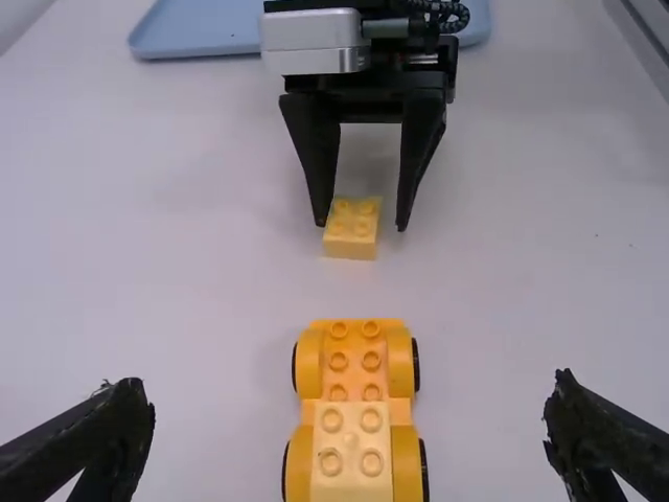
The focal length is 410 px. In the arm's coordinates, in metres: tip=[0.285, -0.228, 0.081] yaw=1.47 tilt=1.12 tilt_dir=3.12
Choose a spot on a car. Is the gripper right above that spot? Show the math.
Car: pixel (353, 418)
Spot straight below the gripper: (379, 468)
Error right in the picture ≈ -0.010 m
Error up in the picture ≈ 0.019 m
Picture right, in the arm's axes = (cos(yaw), sin(yaw)) = (cos(1.47), sin(1.47)) = (0.101, 0.995)
Picture up, in the arm's axes = (-sin(yaw), cos(yaw)) = (-0.995, 0.101)
Move = error right × picture right + error up × picture up = -0.010 × (0.101, 0.995) + 0.019 × (-0.995, 0.101) = (-0.020, -0.008) m
Target = tip + move = (0.285, -0.228) + (-0.020, -0.008) = (0.265, -0.236) m
Distance to move = √((-0.020)² + (-0.008)²) = 0.022 m
Lined up (within 0.02 m)? 0.022 ≥ 0.02, so no
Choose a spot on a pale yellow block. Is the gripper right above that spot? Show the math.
Pale yellow block: pixel (355, 473)
Spot straight below the gripper: (379, 468)
Error right in the picture ≈ -0.009 m
Error up in the picture ≈ -0.002 m
Picture right, in the arm's axes = (cos(yaw), sin(yaw)) = (cos(1.47), sin(1.47)) = (0.101, 0.995)
Picture up, in the arm's axes = (-sin(yaw), cos(yaw)) = (-0.995, 0.101)
Move = error right × picture right + error up × picture up = -0.009 × (0.101, 0.995) + (-0.002) × (-0.995, 0.101) = (0.001, -0.009) m
Target = tip + move = (0.285, -0.228) + (0.001, -0.009) = (0.286, -0.237) m
Distance to move = √(0.001² + (-0.009)²) = 0.009 m
Lined up (within 0.02 m)? 0.009 < 0.02, so yes
